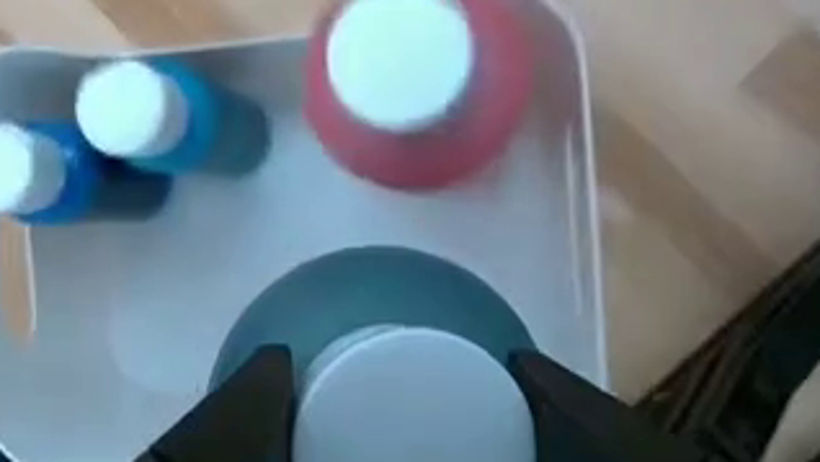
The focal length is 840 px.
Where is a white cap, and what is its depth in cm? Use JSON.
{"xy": [400, 34], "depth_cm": 15.4}
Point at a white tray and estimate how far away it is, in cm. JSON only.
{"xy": [143, 285], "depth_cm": 34.8}
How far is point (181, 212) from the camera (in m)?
0.343
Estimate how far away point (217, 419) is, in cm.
8.3
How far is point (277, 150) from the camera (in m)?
0.333
